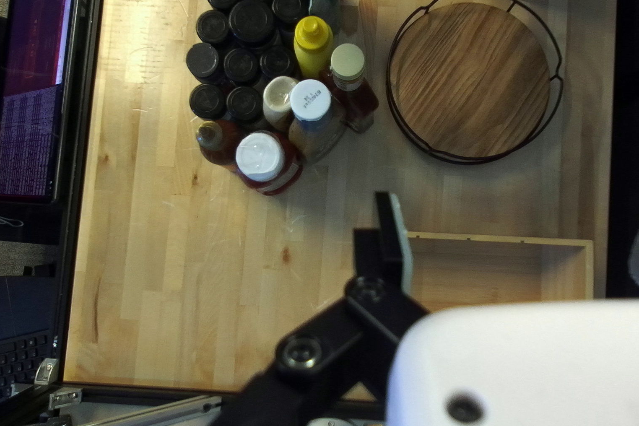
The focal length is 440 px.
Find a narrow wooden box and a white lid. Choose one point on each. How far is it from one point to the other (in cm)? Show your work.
Narrow wooden box: pixel (474, 269), depth ≈ 62.7 cm
White lid: pixel (259, 152), depth ≈ 49.3 cm
Gap in the image plane ≈ 32.0 cm
Depth gap = 62.7 − 49.3 = 13.4 cm
Straight-line distance = √(gap in the image plane² + depth gap²) = √(32.0² + 13.4²) = 34.7 cm
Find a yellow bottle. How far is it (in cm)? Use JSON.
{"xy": [312, 32], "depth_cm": 50.1}
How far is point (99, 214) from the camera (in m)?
0.643
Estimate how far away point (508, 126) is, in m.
0.620
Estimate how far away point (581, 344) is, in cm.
8.0
